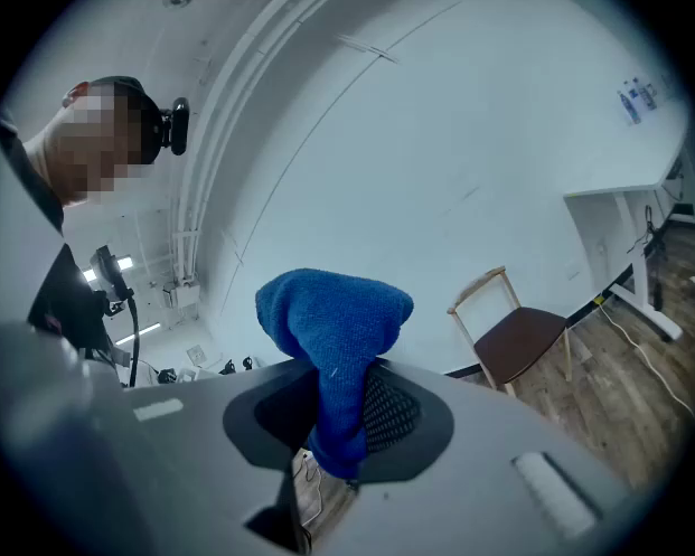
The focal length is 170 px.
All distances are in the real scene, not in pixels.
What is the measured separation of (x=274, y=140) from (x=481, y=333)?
226.0cm

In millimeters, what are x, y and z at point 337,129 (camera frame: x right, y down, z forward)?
(-66, -1048, 962)

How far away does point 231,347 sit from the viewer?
348.4 centimetres

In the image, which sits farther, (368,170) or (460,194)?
(368,170)

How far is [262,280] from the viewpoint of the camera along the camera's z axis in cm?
187.8

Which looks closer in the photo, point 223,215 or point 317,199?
point 317,199

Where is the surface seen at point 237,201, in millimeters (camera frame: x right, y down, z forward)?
(-1302, -909, 1700)

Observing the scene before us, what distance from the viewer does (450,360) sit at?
3.512 ft

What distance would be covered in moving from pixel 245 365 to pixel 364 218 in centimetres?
318.8

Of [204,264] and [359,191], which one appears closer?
[359,191]

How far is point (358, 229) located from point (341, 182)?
1.156 feet

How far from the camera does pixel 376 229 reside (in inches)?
42.28

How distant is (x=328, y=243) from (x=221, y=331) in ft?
13.375

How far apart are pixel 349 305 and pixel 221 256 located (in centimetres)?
301.3

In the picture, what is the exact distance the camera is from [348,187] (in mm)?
1070

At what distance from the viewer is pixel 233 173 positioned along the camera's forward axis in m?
1.613

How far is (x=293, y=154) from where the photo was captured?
1.180 m

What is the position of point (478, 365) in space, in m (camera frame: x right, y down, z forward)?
(0.942, 0.626, 0.963)

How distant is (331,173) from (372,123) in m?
0.436

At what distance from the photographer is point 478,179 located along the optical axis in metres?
0.702

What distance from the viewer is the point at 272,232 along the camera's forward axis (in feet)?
5.088

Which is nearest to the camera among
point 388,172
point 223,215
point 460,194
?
point 460,194

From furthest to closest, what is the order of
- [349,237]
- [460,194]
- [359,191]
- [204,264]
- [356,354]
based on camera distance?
[204,264], [349,237], [359,191], [460,194], [356,354]
